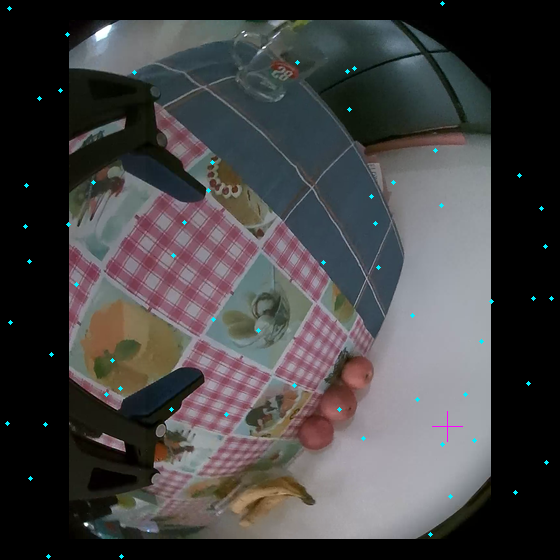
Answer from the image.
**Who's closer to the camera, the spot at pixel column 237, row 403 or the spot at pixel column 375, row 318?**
spot at pixel column 237, row 403

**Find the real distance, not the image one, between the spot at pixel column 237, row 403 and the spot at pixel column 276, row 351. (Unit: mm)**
94

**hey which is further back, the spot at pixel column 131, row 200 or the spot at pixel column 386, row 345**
spot at pixel column 386, row 345

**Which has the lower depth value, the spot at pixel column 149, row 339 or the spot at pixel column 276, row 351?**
spot at pixel column 149, row 339

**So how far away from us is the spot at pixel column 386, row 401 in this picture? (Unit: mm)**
324

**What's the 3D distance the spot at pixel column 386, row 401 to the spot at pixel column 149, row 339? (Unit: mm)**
468

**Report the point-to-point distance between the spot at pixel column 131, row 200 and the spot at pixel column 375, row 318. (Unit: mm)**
497

